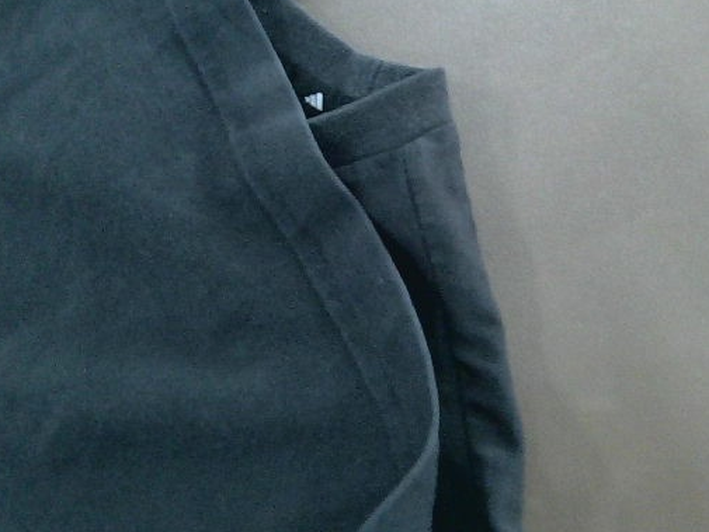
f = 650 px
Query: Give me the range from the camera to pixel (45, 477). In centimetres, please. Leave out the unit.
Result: 17.4
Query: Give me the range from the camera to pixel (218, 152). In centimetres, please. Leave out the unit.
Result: 17.9
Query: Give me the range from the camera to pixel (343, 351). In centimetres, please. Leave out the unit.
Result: 16.2
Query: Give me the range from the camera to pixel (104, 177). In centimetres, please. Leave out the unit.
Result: 18.3
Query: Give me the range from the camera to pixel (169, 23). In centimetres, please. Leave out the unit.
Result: 19.0
